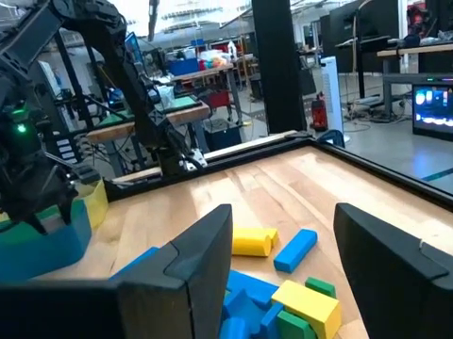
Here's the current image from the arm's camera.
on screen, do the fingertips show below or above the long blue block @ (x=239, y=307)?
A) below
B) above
B)
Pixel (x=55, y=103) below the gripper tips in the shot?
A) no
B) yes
A)
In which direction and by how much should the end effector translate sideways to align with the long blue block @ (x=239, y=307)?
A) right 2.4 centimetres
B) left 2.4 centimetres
B)
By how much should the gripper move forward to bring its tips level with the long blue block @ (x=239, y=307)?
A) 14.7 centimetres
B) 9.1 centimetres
A)
